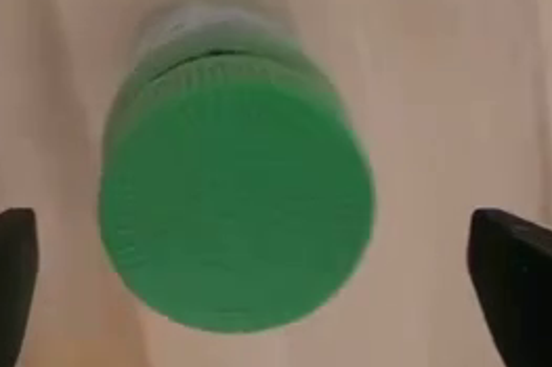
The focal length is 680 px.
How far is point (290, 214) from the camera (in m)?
0.10
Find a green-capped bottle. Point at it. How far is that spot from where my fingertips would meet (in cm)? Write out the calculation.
Where the fingertips would meet: at (263, 236), depth ≈ 10.9 cm
Green-capped bottle: at (238, 185), depth ≈ 10.1 cm
Ahead = object depth - fingertip depth = 10.1 - 10.9 = -0.8 cm
Right of the fingertips ≈ -0.4 cm
Down from the fingertips ≈ -0.9 cm
Distance = sqrt(ahead^2 + right^2 + down^2) = sqrt((-0.8)^2 + (-0.4)^2 + (-0.9)^2) = 1.3 cm
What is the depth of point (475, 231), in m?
0.11
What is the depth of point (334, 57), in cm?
19.5
